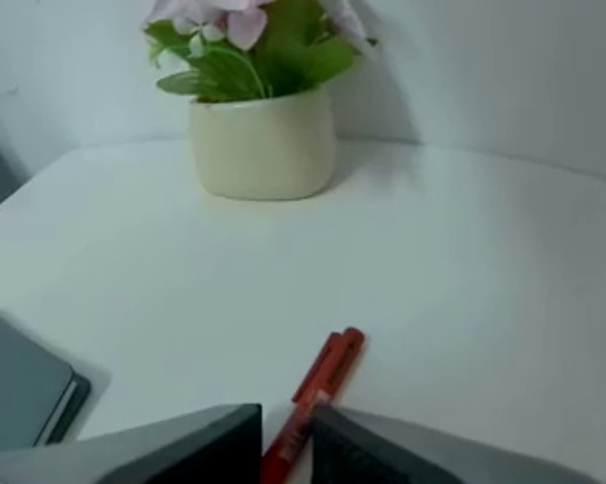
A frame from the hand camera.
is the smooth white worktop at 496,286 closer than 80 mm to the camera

No

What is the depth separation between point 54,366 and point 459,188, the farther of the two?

The difference in camera distance, point 459,188 minus point 54,366, is 124 mm.

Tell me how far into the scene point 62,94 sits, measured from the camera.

Point 62,94 is at a depth of 380 mm.

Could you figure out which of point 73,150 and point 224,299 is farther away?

Measured from the camera, the farther of point 73,150 and point 224,299 is point 73,150.

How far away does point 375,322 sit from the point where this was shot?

In camera coordinates, point 375,322 has a depth of 148 mm.

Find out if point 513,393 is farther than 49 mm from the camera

Yes

